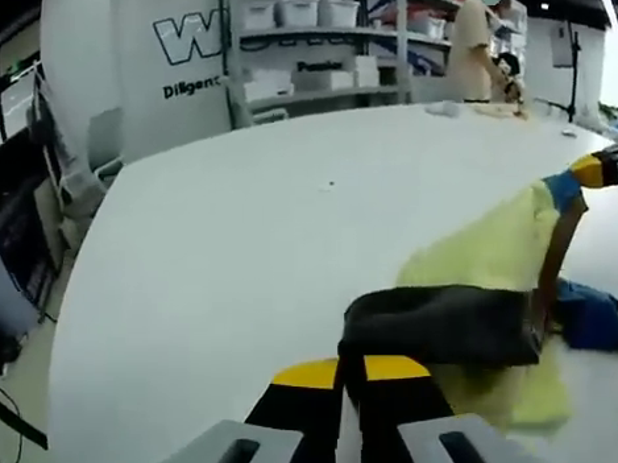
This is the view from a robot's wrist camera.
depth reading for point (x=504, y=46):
2.753 metres
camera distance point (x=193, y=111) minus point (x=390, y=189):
1.706 metres
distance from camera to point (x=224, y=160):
0.650 metres
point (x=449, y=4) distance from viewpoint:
1.994 metres
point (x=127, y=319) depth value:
0.254 metres
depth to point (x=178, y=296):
0.283 metres
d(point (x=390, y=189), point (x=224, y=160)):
0.414 metres
